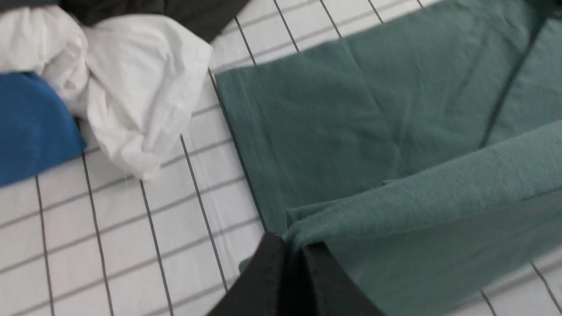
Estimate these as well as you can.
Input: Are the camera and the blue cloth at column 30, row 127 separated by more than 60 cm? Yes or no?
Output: No.
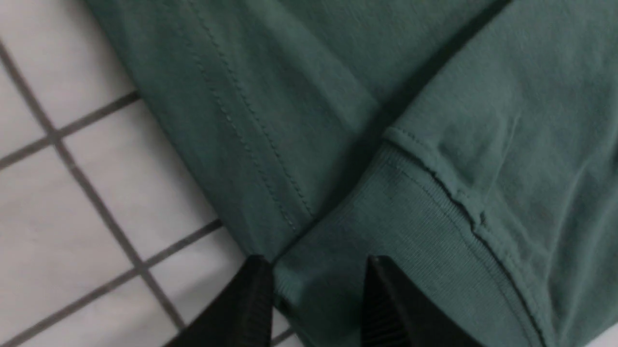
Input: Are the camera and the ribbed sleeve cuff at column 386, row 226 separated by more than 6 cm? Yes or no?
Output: Yes.
